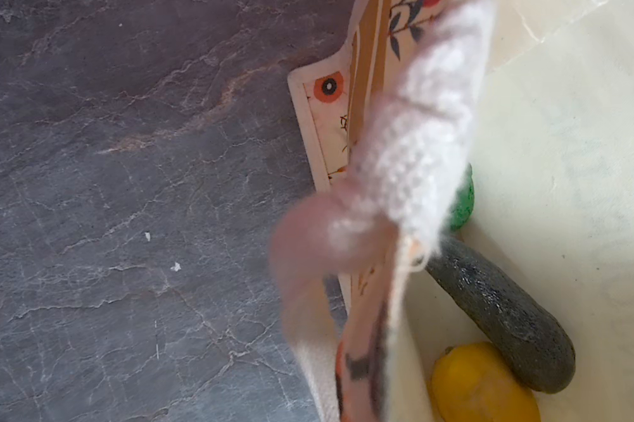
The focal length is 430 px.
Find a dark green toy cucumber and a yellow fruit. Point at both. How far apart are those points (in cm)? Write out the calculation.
Dark green toy cucumber: at (520, 327), depth ~ 27.3 cm
Yellow fruit: at (486, 406), depth ~ 27.6 cm
Gap across the image ~ 5.3 cm
Depth gap = 27.6 - 27.3 = 0.3 cm
Distance = sqrt(gap across the image**2 + depth gap**2) = sqrt(5.3**2 + 0.3**2) = 5.3 cm
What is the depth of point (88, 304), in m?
0.301
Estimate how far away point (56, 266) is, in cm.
30.1
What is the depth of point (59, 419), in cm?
29.2
